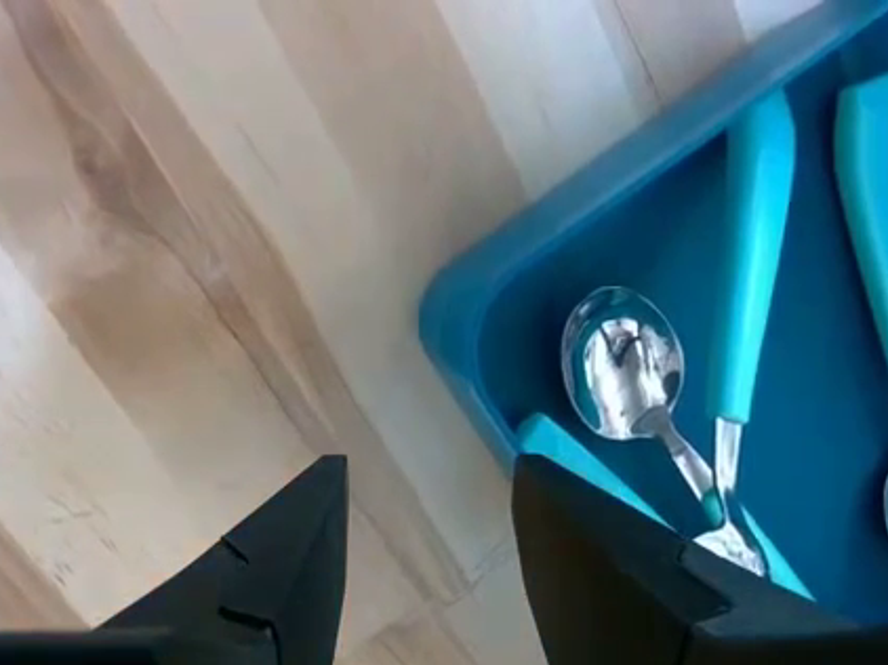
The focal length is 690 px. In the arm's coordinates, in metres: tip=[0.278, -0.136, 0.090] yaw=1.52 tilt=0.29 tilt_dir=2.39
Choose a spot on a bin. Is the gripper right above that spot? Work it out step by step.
Bin: at (659, 243)
Spot straight below the gripper: (356, 393)
Error right in the picture ≈ 0.097 m
Error up in the picture ≈ 0.045 m
Picture right, in the arm's axes = (cos(yaw), sin(yaw)) = (cos(1.52), sin(1.52)) = (0.051, 0.999)
Picture up, in the arm's axes = (-sin(yaw), cos(yaw)) = (-0.999, 0.051)
Move = error right * picture right + error up * picture up = 0.097 * (0.051, 0.999) + 0.045 * (-0.999, 0.051) = (-0.040, 0.099) m
Goal = tip + move = (0.278, -0.136) + (-0.040, 0.099) = (0.238, -0.037) m
Length of the move = sqrt((-0.040)^2 + 0.099^2) = 0.107 m
Lined up (within 0.02 m)? 0.107 >= 0.02, so no
